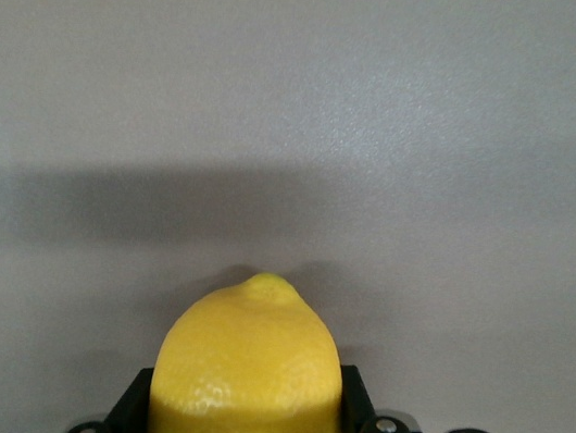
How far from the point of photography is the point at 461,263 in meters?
0.163

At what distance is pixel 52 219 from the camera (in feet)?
0.512

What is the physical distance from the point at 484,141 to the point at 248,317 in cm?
10.7

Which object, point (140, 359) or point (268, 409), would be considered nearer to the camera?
point (268, 409)

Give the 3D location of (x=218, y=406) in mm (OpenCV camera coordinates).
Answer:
(-19, 52, 113)

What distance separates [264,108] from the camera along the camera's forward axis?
0.154m

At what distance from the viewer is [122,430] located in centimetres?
11.4

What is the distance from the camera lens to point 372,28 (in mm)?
152

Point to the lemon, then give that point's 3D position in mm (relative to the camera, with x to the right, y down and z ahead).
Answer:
[247, 358], at (-12, 41, 119)

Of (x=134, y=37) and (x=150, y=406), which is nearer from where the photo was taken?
(x=150, y=406)

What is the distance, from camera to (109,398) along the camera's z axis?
165 millimetres

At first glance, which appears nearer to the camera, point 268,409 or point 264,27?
point 268,409

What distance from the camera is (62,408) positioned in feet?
0.540

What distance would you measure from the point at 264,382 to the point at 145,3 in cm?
13.3

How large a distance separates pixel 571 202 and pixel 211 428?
0.152 metres

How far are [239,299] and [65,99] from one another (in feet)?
0.317

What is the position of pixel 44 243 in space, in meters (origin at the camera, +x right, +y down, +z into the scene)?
(-0.093, 0.010, 0.157)

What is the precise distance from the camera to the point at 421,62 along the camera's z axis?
154mm
